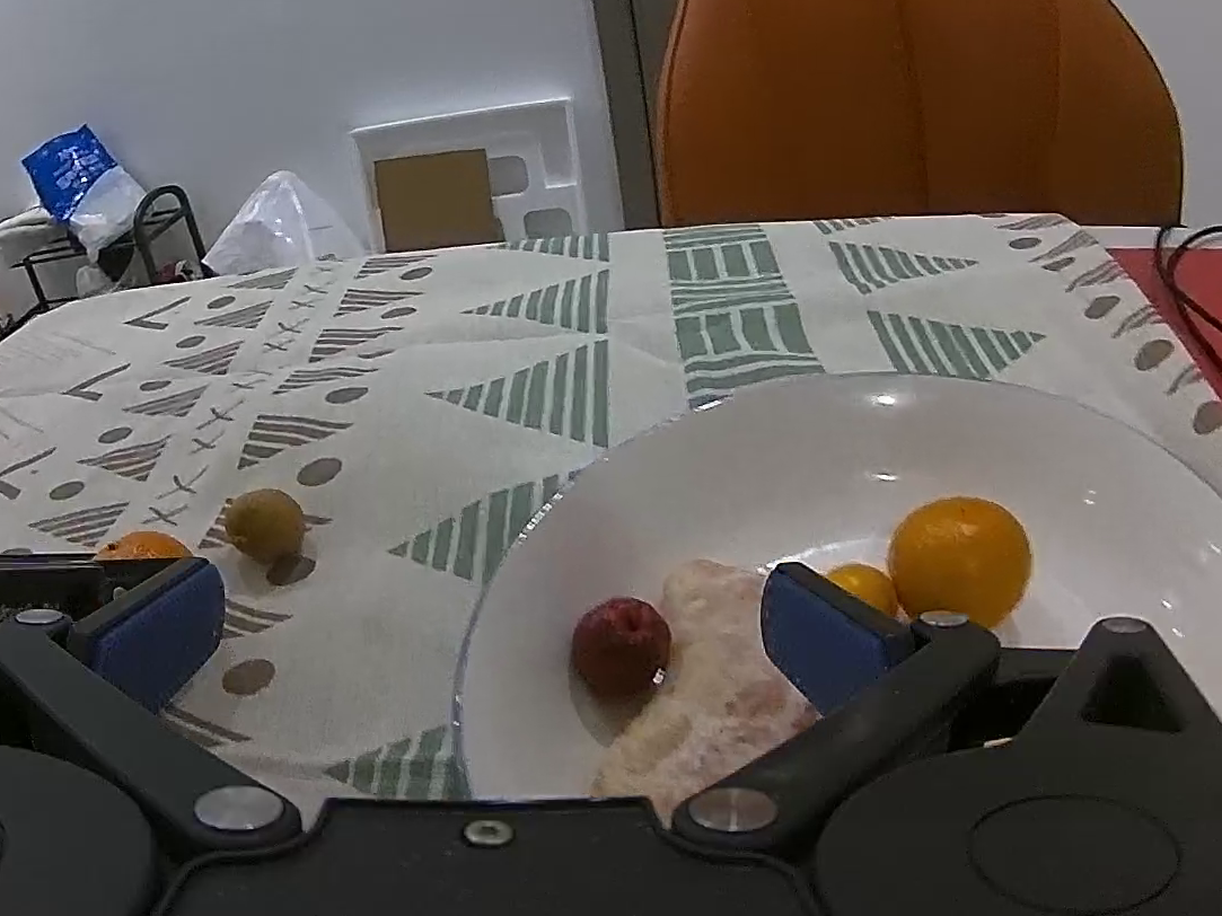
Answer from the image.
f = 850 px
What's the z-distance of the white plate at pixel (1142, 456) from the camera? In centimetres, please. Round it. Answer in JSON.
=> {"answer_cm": 18}
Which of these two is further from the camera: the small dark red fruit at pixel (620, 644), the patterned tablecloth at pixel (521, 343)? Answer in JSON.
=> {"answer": "patterned tablecloth"}
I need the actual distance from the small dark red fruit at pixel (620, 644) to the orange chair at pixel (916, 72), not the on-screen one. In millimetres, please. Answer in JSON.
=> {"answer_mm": 636}
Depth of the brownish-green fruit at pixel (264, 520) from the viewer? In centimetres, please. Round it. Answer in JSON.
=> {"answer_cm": 28}
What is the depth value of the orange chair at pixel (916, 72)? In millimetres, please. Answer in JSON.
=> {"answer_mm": 629}
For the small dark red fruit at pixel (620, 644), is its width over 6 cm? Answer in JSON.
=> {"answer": false}
